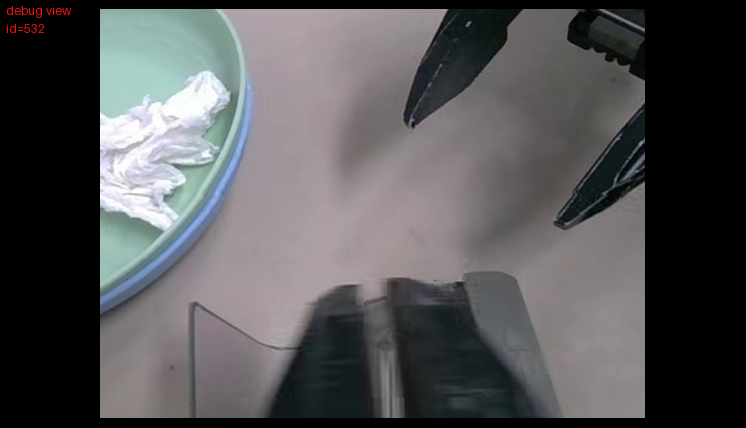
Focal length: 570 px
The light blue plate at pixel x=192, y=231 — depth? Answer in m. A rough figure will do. 0.21
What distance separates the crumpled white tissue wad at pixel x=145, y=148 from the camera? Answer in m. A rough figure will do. 0.22
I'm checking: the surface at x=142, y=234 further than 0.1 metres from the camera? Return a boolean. true
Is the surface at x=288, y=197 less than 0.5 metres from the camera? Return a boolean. true
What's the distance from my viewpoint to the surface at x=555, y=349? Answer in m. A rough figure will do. 0.20
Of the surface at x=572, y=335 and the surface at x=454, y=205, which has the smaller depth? surface at x=572, y=335
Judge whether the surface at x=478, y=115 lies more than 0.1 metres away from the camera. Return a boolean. true
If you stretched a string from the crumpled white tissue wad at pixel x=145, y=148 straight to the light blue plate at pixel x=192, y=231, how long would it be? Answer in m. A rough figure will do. 0.04
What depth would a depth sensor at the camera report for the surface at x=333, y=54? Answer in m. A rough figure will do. 0.28
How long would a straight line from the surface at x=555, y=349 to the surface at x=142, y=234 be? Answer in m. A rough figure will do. 0.16
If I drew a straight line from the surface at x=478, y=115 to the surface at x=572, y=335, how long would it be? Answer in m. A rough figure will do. 0.10
